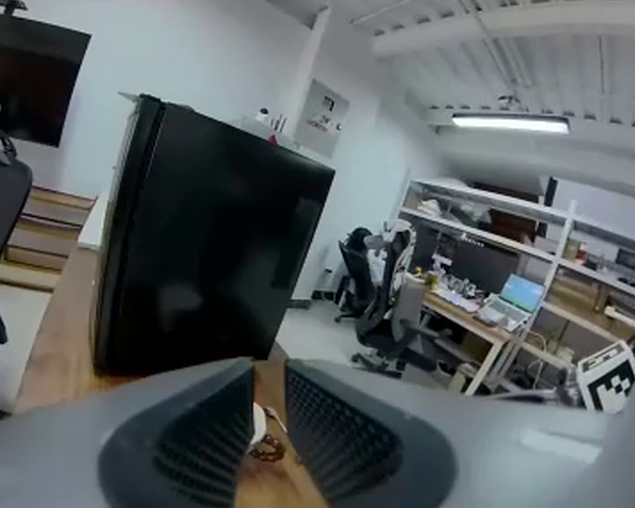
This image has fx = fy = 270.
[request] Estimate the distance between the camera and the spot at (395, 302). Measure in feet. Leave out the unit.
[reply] 5.7
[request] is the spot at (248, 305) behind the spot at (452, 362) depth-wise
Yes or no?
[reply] No
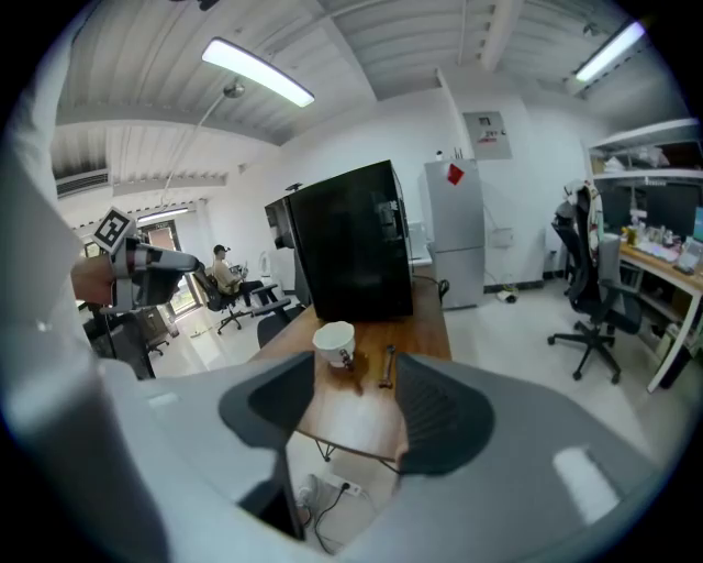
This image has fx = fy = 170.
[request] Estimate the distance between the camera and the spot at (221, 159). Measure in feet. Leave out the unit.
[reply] 7.1
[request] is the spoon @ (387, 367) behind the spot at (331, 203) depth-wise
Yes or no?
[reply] No
